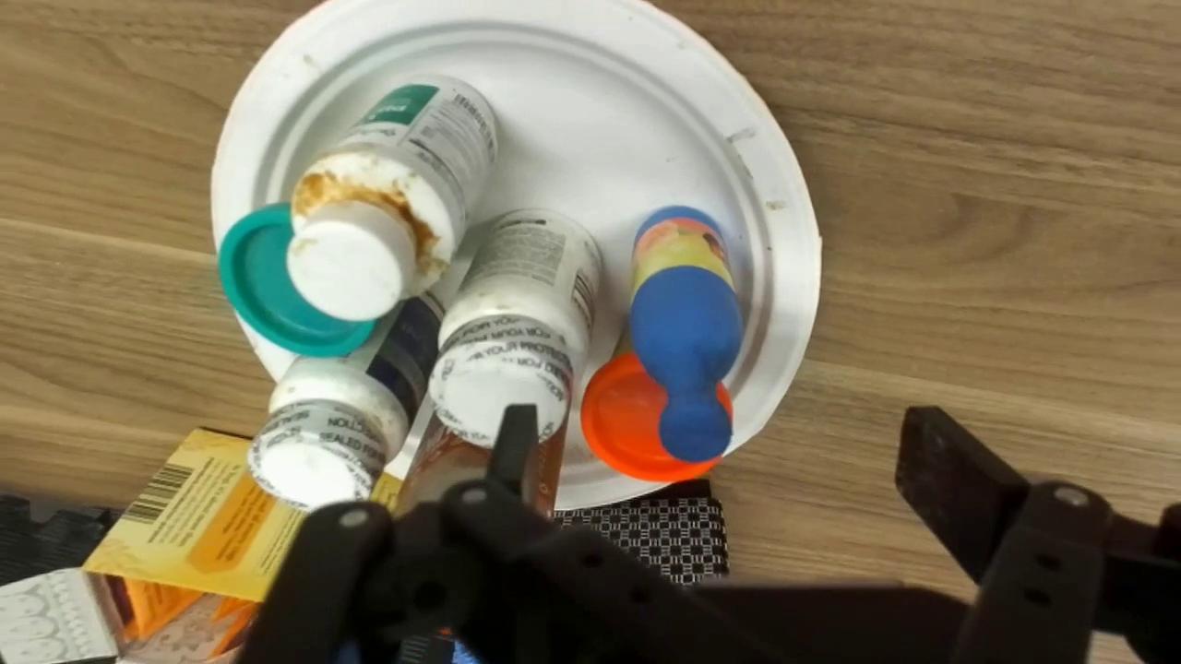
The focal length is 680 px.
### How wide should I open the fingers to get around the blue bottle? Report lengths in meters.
Approximately 0.032 m

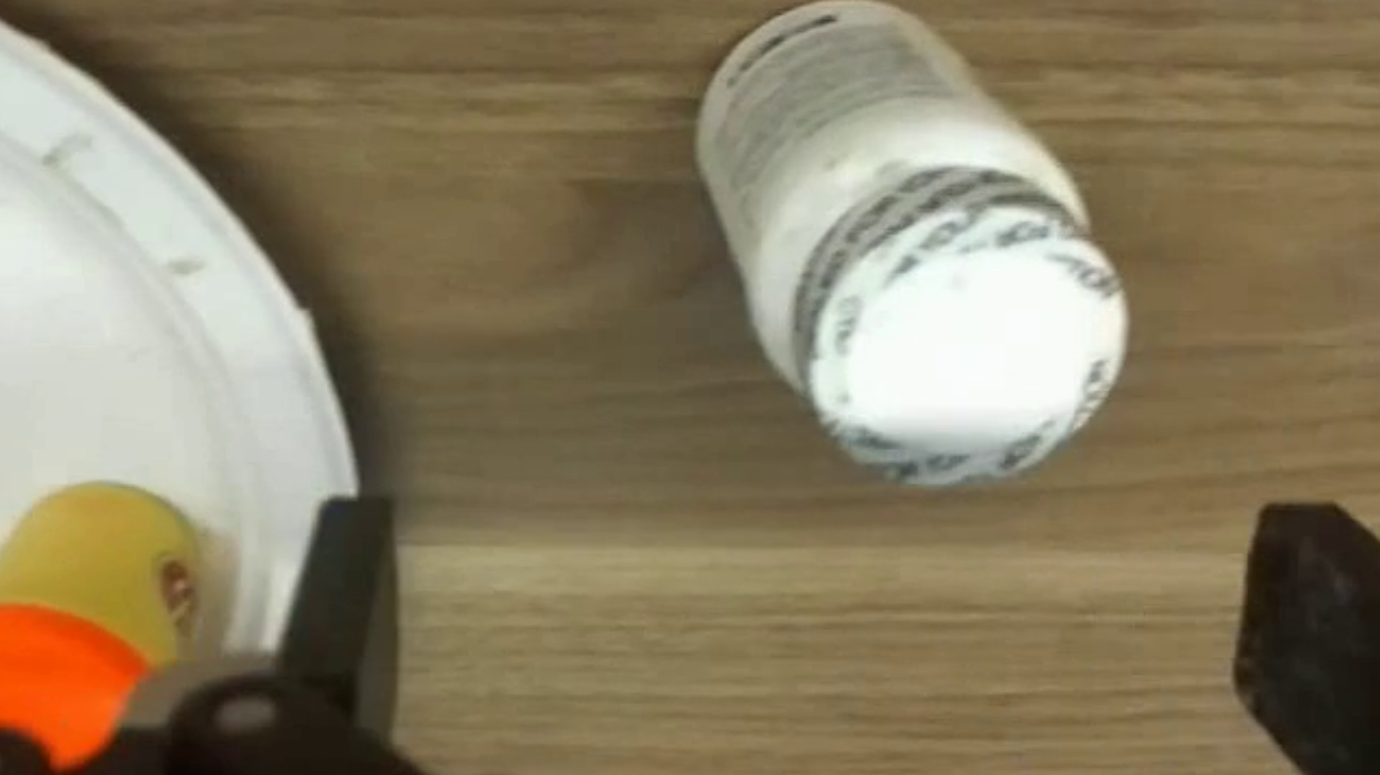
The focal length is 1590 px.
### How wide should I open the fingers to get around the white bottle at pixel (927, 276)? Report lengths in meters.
Approximately 0.044 m

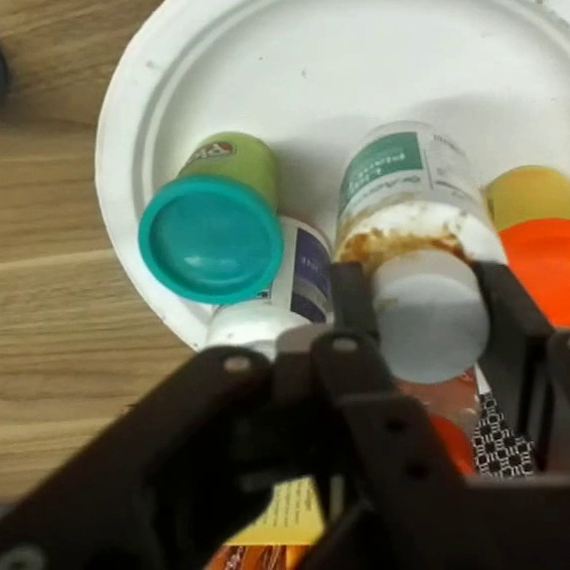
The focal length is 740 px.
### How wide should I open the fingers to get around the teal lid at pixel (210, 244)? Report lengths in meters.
Approximately 0.049 m

